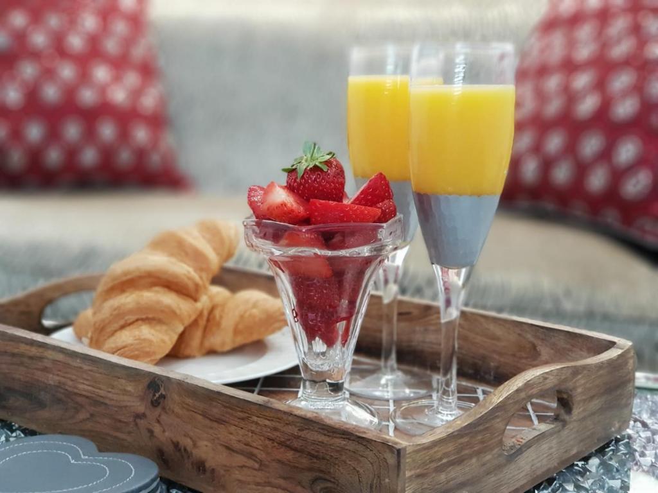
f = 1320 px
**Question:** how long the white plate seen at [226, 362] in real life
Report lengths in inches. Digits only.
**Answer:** 6

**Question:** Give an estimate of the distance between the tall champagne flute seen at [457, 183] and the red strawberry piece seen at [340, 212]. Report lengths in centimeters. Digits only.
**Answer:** 8

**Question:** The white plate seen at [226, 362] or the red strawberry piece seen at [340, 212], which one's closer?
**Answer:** red strawberry piece

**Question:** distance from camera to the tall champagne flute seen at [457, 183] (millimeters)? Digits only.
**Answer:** 741

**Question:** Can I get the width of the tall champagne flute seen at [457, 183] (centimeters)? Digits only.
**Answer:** 5

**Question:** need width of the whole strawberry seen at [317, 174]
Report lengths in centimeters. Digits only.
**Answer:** 3

